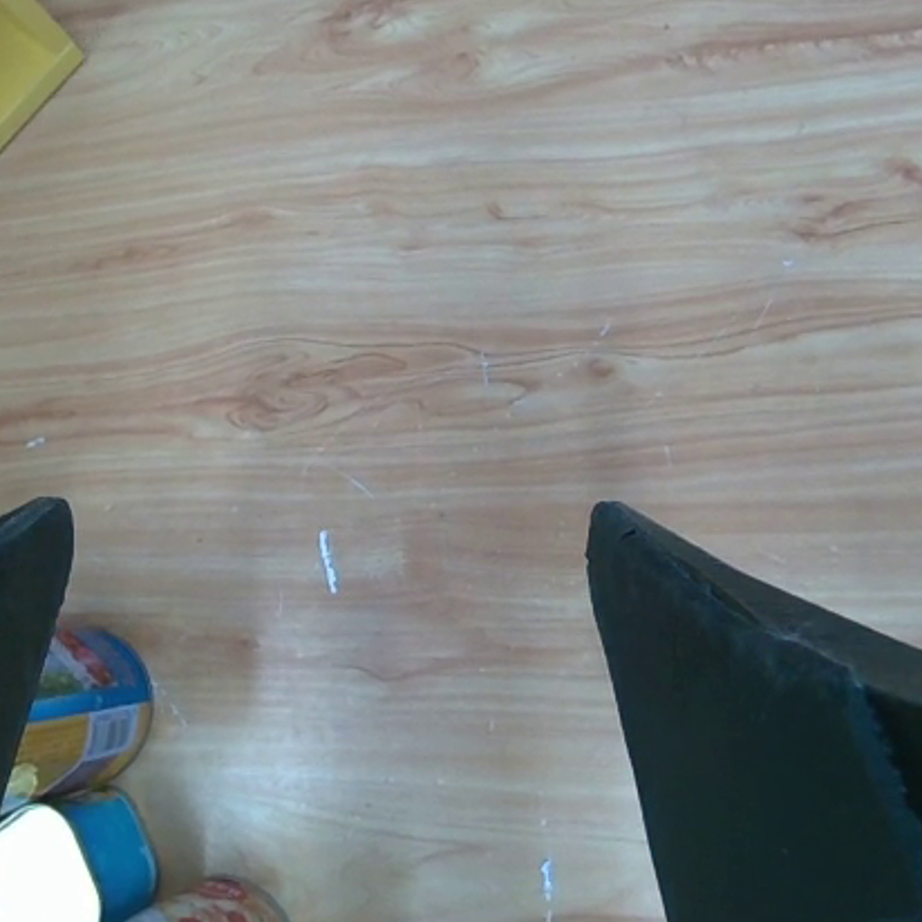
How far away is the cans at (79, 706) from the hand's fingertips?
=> 20.9 cm.
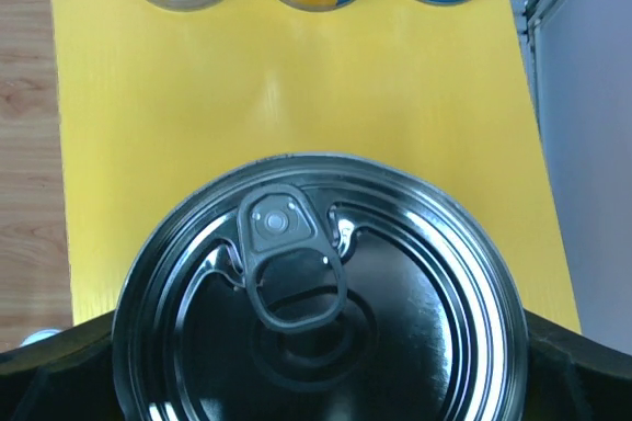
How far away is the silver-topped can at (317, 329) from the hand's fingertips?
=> 6.3 cm.
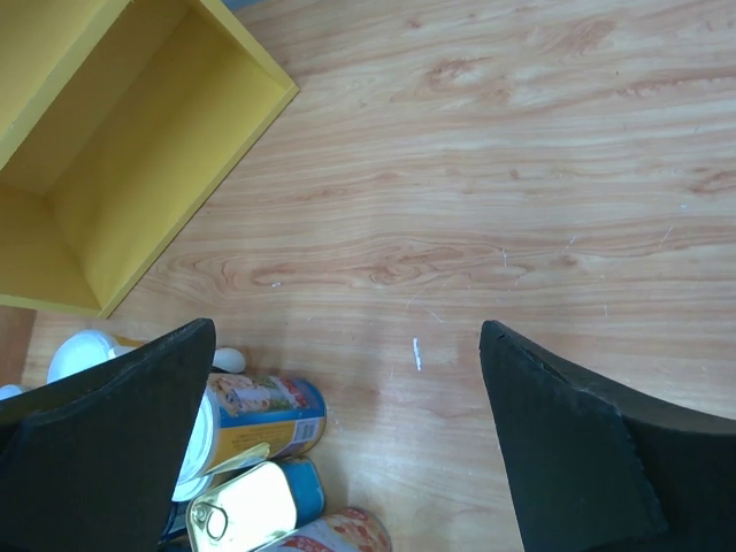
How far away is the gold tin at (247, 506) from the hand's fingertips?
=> 25.9 cm.
